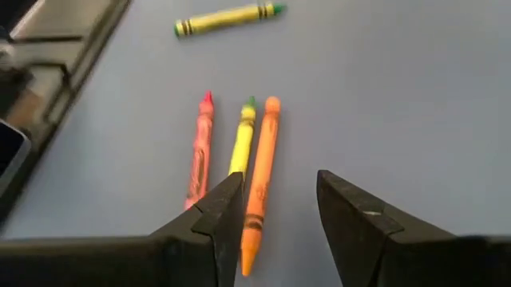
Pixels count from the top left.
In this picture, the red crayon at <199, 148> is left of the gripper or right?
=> From what I can see, left.
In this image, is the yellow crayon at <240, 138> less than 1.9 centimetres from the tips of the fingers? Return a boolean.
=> False
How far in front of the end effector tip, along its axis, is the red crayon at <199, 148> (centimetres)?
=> Something like 3.1 centimetres.
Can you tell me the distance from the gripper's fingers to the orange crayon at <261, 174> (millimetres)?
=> About 18 millimetres from the orange crayon at <261, 174>.
